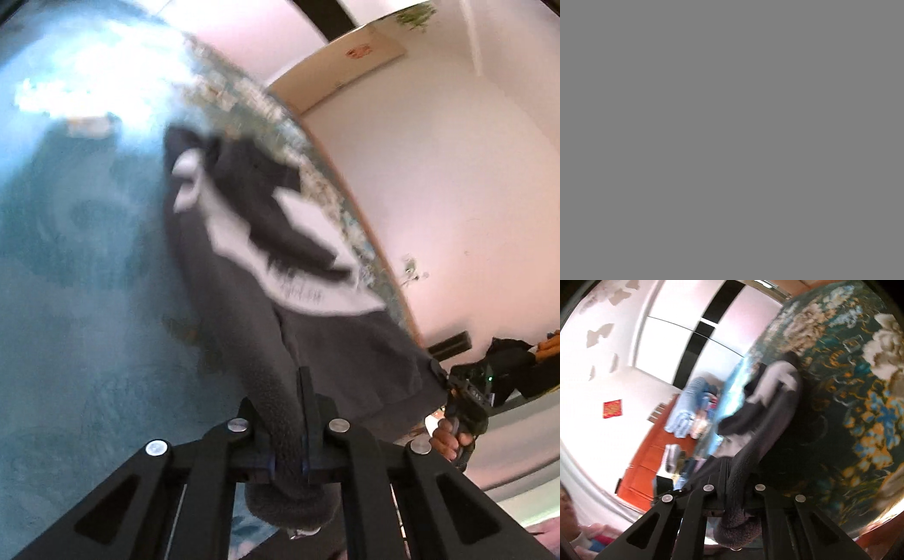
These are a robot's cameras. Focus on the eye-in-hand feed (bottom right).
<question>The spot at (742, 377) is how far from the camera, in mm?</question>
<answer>971 millimeters.</answer>
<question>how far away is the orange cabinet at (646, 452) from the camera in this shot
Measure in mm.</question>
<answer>1218 millimeters.</answer>
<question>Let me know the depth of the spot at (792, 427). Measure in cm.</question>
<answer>25 centimeters.</answer>
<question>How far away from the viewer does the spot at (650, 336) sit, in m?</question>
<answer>1.54 meters.</answer>
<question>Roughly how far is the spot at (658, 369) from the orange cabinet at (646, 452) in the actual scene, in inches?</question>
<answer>64 inches.</answer>
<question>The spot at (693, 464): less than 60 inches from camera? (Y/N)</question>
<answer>Y.</answer>
